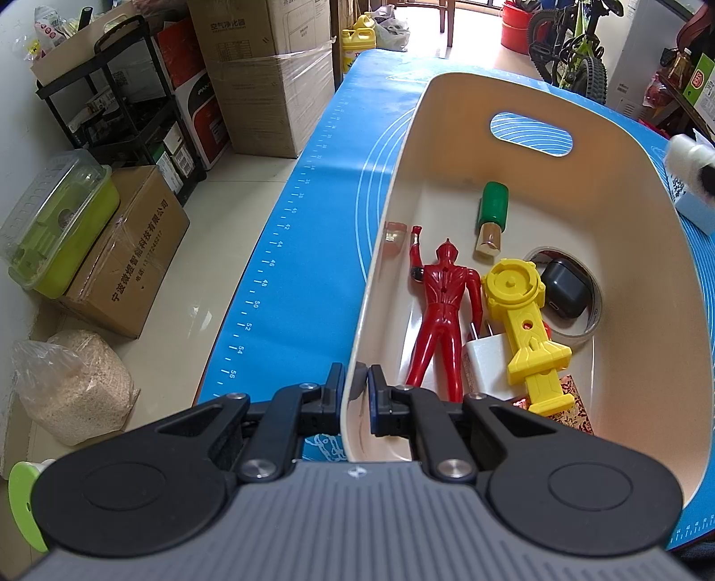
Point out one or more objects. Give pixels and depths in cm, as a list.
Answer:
- yellow plastic toy (523, 326): 20.5 cm
- green-capped bottle (492, 215): 27.7 cm
- blue mat (286, 250): 28.9 cm
- white charger plug (485, 362): 21.1 cm
- dark earbud case (565, 288): 23.9 cm
- cream basket (536, 103): 22.8 cm

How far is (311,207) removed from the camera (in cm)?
31.3

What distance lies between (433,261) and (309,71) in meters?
0.94

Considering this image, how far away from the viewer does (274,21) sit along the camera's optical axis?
0.60m

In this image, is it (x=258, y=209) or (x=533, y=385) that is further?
(x=258, y=209)

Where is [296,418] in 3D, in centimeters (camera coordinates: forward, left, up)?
(8.2, 1.6, -3.3)

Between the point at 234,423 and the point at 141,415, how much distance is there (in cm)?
81.1

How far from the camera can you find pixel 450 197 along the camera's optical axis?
12.19 inches

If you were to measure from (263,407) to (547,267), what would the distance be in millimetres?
256

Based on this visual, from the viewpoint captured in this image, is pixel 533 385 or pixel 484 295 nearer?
pixel 533 385

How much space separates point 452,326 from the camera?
0.23 meters

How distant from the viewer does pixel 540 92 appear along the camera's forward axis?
0.22m

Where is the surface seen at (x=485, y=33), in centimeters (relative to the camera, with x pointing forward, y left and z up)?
(171.9, -91.3, 187.0)

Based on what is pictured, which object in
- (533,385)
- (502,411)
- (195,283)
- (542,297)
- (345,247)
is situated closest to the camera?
(502,411)

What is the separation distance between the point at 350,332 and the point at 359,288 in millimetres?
38

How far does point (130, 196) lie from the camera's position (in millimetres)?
664

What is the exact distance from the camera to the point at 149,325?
76.2 centimetres

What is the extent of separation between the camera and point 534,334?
0.20 metres
